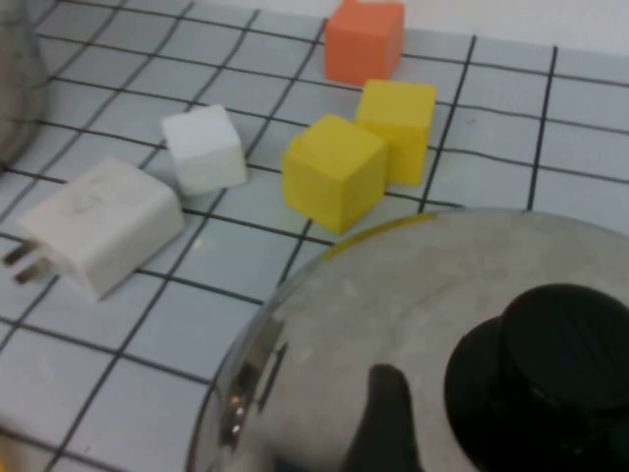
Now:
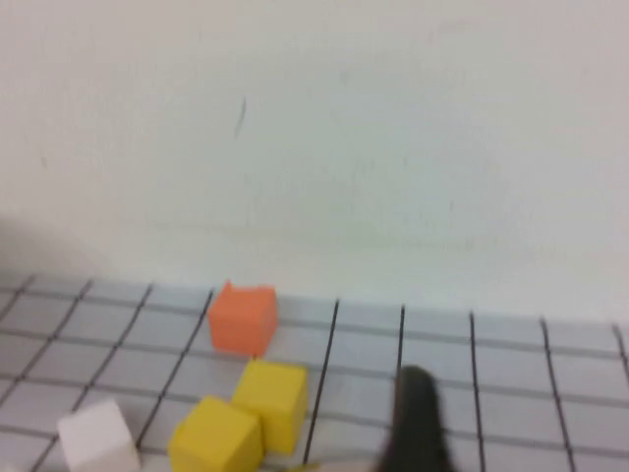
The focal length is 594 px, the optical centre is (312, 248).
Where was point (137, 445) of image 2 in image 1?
[245, 157]
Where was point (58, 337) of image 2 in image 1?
[159, 55]
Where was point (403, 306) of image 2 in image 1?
[555, 46]
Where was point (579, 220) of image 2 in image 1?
out of view
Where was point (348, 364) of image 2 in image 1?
[482, 103]
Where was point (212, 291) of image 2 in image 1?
[326, 19]
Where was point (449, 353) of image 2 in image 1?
[609, 98]
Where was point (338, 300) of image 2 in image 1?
[475, 36]
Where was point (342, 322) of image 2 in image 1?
[478, 60]
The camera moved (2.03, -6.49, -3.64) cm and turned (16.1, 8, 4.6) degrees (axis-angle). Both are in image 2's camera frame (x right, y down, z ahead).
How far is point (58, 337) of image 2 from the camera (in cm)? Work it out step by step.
Same point in image 1: (159, 55)
Lens distortion: small
Without the rotation = (159, 55) rotated by (-16.1, -8, -4.6) degrees = (67, 240)
Shift in y = 240 - 337 = -97 px
Pixels from centre = 240 - 248 = -8 px
Depth = (focal length * move down - pixels from centre * move ahead) / shift = (594 * (-6.49) - (-8) * (-3.64)) / (-97) = (-3855.06 - 29.12) / (-97) = -3884.18 / (-97) = 40.0 cm
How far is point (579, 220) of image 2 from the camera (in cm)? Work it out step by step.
Same point in image 1: out of view, so can't triangulate
Depth by eye: about 38.1 cm
